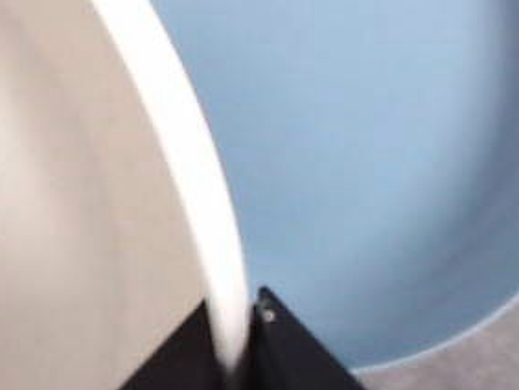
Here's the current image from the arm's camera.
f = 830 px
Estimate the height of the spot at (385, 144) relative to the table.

Approx. 10 cm.

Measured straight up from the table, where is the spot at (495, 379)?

Approx. 0 cm.

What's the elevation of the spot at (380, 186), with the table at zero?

Approx. 9 cm.

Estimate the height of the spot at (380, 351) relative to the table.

Approx. 7 cm.

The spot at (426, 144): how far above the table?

Approx. 11 cm.

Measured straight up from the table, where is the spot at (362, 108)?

Approx. 10 cm.

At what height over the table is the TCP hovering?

Approx. 17 cm.

